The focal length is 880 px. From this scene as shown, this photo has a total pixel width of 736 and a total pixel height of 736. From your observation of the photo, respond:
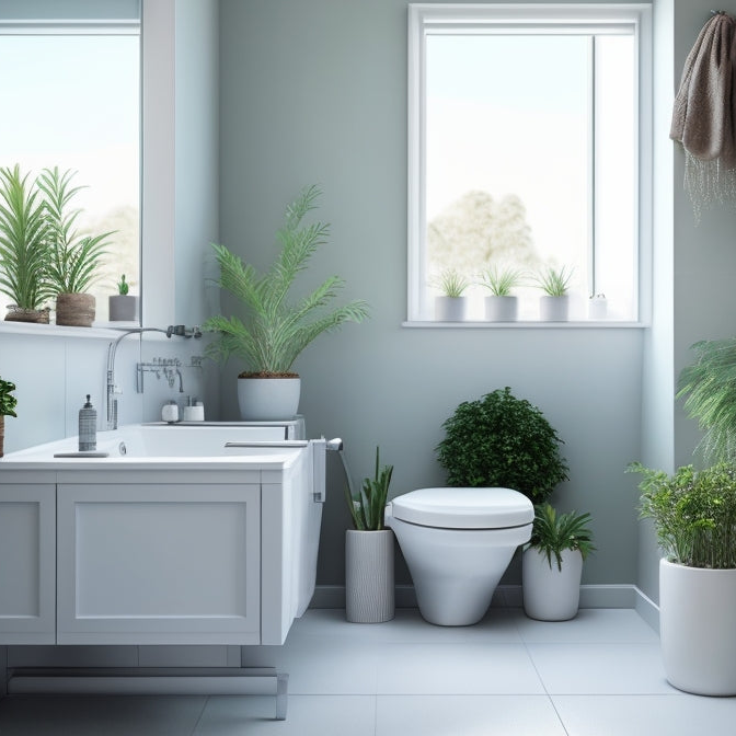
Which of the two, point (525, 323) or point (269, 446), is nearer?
point (269, 446)

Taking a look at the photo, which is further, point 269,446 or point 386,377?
point 386,377

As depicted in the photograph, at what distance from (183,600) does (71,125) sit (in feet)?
4.47

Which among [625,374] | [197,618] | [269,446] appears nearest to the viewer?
[197,618]

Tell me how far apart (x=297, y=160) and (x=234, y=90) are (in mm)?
369

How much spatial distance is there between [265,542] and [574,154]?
7.79 ft

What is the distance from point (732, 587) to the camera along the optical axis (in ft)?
7.78

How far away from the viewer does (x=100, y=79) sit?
2615mm

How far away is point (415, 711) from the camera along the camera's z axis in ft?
7.65

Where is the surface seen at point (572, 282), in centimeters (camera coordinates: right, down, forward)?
(83, -35, 358)

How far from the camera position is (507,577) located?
3.39 metres

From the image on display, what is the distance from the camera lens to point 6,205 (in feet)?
6.83

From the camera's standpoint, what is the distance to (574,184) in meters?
3.59

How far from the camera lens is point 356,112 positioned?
11.3 ft

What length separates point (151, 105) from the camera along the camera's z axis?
9.34 ft

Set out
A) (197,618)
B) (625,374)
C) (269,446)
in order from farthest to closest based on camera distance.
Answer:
(625,374) > (269,446) > (197,618)

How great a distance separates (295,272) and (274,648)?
1298 millimetres

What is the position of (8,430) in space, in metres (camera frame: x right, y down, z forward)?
(-0.83, 0.15, 2.05)

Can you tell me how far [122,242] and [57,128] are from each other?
43cm

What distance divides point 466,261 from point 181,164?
1.23m

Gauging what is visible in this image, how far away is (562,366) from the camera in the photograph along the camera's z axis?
3.42 meters

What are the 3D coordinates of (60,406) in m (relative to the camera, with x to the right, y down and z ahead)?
(-0.79, 0.10, 2.28)

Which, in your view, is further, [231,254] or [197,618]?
[231,254]
